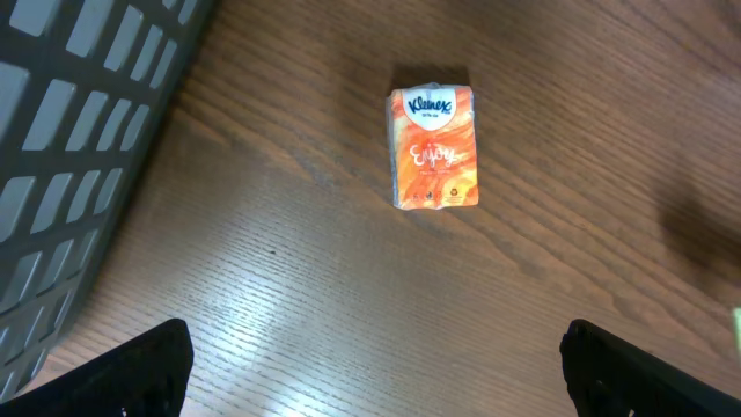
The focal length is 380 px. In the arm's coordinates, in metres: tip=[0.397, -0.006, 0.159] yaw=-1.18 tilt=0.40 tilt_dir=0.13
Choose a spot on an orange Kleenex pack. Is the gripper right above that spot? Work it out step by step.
Orange Kleenex pack: pixel (431, 108)
Going straight down, the gripper lands at: (346, 242)
Gap right in the image ≈ 0.051 m
Gap up in the image ≈ 0.086 m
Image right, in the arm's axes = (cos(yaw), sin(yaw)) = (cos(-1.18), sin(-1.18)) = (0.381, -0.925)
Image up, in the arm's axes = (-sin(yaw), cos(yaw)) = (0.925, 0.381)
Move = gap right × image right + gap up × image up = 0.051 × (0.381, -0.925) + 0.086 × (0.925, 0.381) = (0.099, -0.014) m
New position = tip + move = (0.397, -0.006) + (0.099, -0.014) = (0.496, -0.020) m
Distance to move = √(0.099² + (-0.014)²) = 0.100 m
Lined up (within 0.02 m)? 0.100 ≥ 0.02, so no
